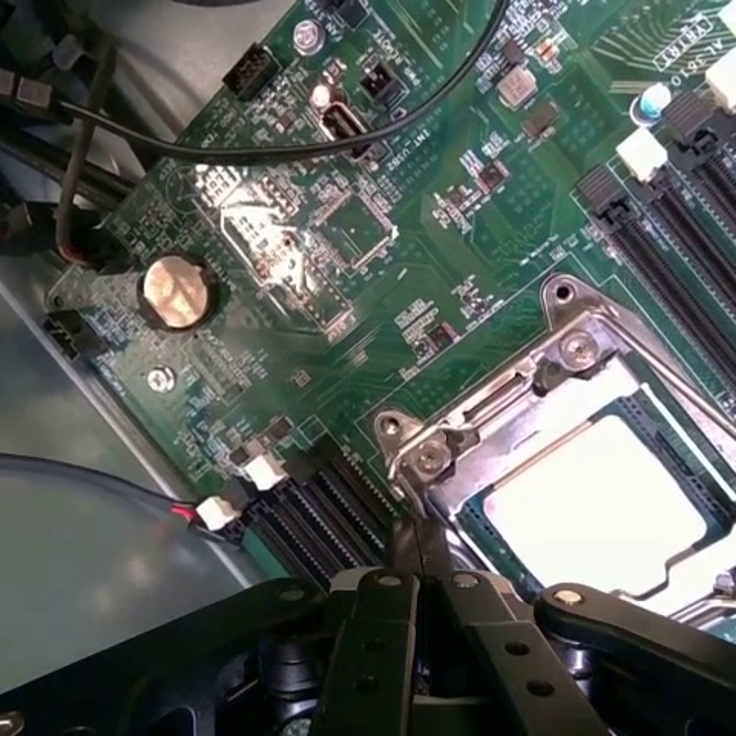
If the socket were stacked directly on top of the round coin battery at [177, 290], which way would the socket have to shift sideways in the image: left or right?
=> left
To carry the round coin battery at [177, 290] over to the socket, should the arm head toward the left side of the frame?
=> no
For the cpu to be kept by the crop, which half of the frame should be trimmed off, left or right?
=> left
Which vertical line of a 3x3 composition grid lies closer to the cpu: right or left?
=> right
